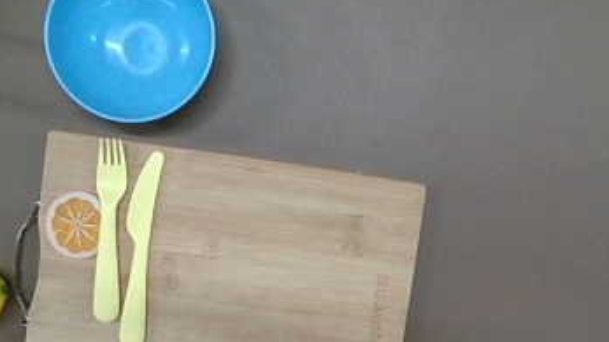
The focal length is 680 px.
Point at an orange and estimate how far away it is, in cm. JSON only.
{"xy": [76, 213], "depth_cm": 58.2}
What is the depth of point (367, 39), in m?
0.593
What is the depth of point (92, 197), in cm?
58.1
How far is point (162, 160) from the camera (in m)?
0.581
